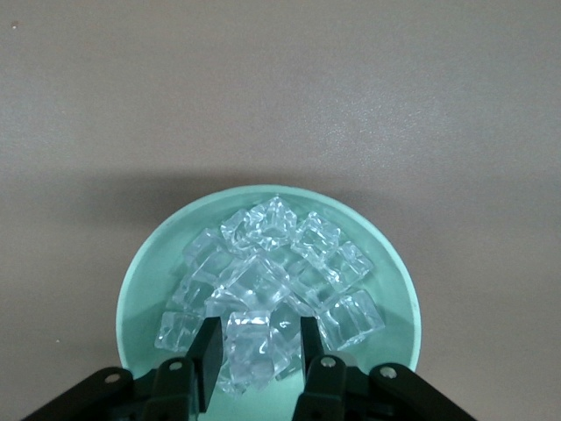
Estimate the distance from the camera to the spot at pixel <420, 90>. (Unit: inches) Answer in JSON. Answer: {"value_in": 7.2}
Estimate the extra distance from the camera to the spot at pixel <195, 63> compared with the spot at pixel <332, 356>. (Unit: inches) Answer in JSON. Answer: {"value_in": 2.7}
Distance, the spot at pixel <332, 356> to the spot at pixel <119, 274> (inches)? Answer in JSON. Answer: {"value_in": 5.7}
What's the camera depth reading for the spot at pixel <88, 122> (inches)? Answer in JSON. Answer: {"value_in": 7.5}
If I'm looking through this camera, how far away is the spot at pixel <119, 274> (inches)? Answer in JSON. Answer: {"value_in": 8.0}
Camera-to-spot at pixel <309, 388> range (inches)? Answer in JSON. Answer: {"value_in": 4.0}
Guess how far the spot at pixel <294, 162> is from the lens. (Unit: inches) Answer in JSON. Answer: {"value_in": 7.5}
